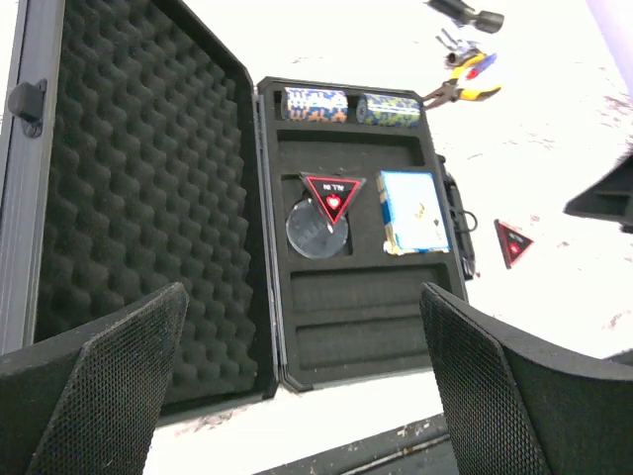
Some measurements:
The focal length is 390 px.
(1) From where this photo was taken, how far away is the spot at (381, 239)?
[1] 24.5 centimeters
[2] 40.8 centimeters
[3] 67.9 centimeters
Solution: [2] 40.8 centimeters
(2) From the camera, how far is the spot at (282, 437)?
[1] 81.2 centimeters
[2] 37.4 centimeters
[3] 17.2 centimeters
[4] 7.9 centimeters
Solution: [2] 37.4 centimeters
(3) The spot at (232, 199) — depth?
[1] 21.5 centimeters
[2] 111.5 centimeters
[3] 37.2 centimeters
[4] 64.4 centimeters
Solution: [3] 37.2 centimeters
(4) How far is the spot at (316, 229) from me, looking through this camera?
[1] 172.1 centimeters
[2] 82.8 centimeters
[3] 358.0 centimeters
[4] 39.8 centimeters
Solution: [4] 39.8 centimeters
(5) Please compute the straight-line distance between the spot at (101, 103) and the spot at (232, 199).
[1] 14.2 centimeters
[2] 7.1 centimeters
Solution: [1] 14.2 centimeters
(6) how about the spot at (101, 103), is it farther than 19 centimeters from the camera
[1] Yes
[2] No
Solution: [1] Yes
